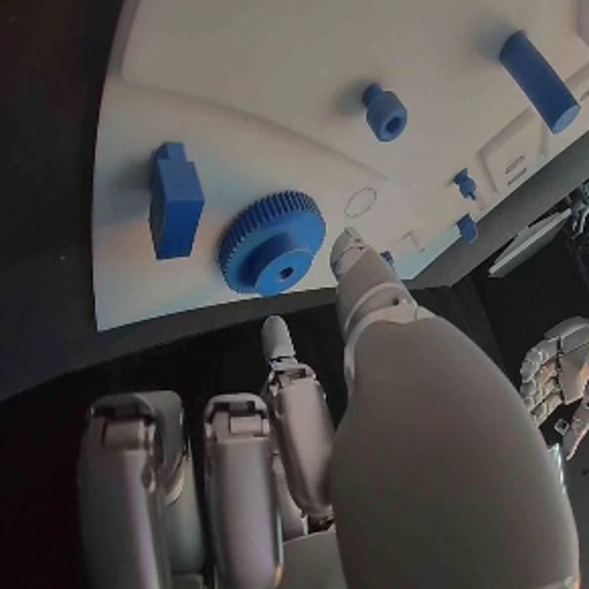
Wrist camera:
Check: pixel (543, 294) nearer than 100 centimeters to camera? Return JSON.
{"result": false}
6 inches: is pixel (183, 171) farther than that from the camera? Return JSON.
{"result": false}
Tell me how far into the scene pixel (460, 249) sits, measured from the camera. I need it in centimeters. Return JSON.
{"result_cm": 40.8}
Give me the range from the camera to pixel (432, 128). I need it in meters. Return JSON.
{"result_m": 0.133}
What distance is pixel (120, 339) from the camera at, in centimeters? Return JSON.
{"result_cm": 15.4}
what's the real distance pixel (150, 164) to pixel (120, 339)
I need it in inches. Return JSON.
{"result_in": 4.0}
